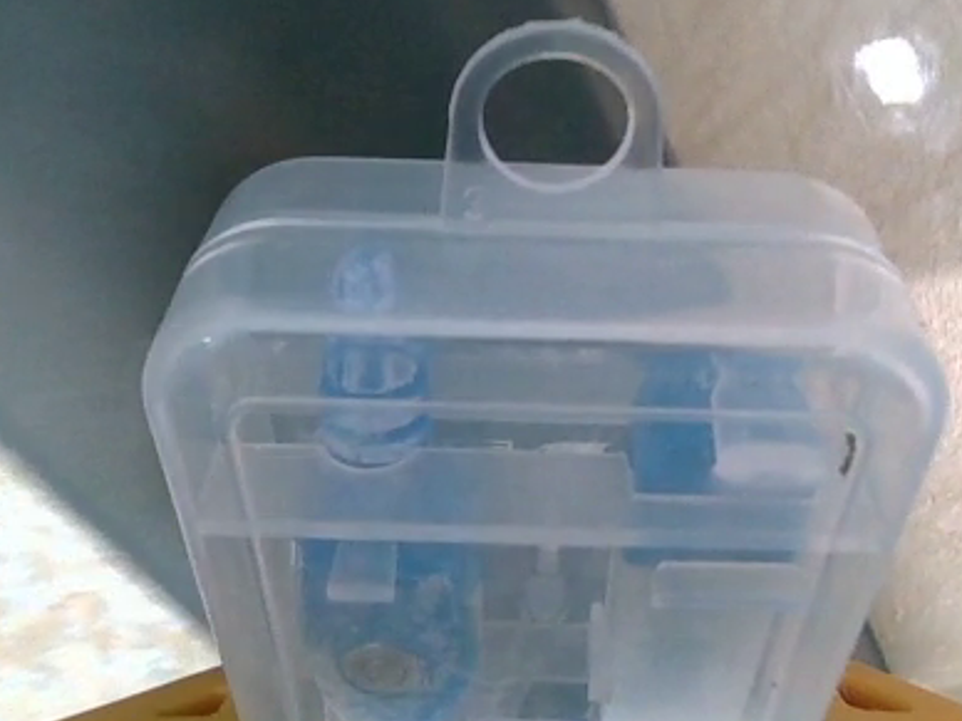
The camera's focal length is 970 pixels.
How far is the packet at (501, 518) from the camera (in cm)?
6.2
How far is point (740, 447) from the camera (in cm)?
5.9
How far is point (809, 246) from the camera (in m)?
0.061
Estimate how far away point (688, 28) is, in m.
0.095
